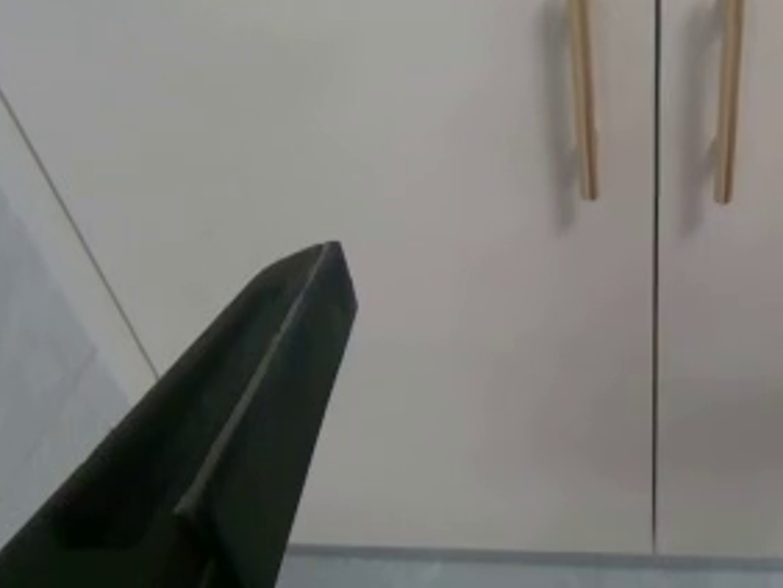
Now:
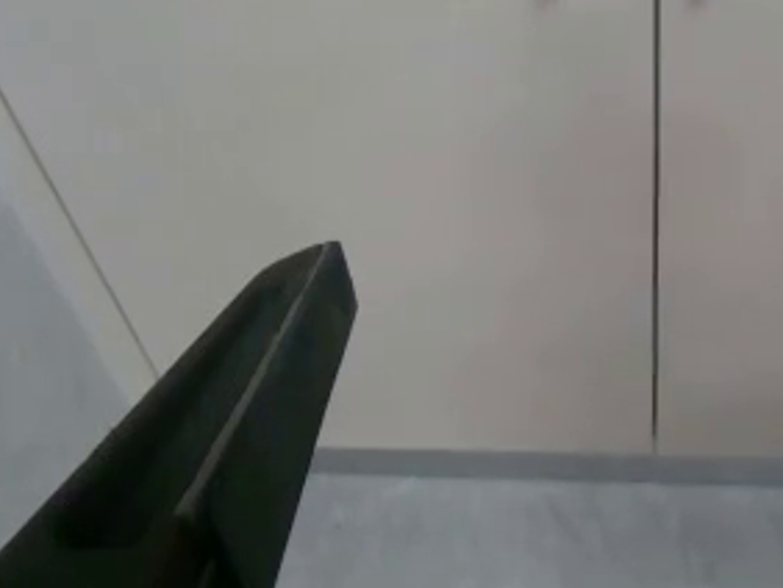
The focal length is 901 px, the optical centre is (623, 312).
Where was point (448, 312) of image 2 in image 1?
[476, 446]
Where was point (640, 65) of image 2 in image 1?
[641, 273]
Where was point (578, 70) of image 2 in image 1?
[590, 276]
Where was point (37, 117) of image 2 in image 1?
[132, 302]
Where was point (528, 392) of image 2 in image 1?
[545, 507]
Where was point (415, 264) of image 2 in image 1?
[449, 412]
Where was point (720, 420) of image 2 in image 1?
[712, 528]
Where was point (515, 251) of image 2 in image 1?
[535, 402]
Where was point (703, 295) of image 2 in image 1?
[696, 436]
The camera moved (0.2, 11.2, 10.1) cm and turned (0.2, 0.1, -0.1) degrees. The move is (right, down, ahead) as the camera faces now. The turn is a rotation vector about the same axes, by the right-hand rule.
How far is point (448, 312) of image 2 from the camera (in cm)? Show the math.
In image 1: (476, 446)
Lens distortion: small
Without the rotation = (476, 446) rotated by (-0.2, -0.1, 0.1) degrees = (474, 449)
Parallax in y = 449 - 312 = 137 px
Pixels from centre = 449 - 312 = 137 px
Depth = (focal length · move down - pixels from centre · move ahead) / parallax = (901 · 11.2 - 137 · 10.1) / 137 = (10091.2 - 1383.7) / 137 = 8707.5 / 137 = 63.6 cm
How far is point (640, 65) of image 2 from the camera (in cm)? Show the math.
In image 1: (641, 273)
Lens distortion: small
Without the rotation = (641, 273) rotated by (-0.2, -0.1, 0.1) degrees = (639, 276)
Parallax in y = 276 - 65 = 211 px
Pixels from centre = 276 - 312 = -36 px
Depth = (focal length · move down - pixels from centre · move ahead) / parallax = (901 · 11.2 - (-36) · 10.1) / 211 = (10091.2 - (-363.6)) / 211 = 10454.8 / 211 = 49.5 cm
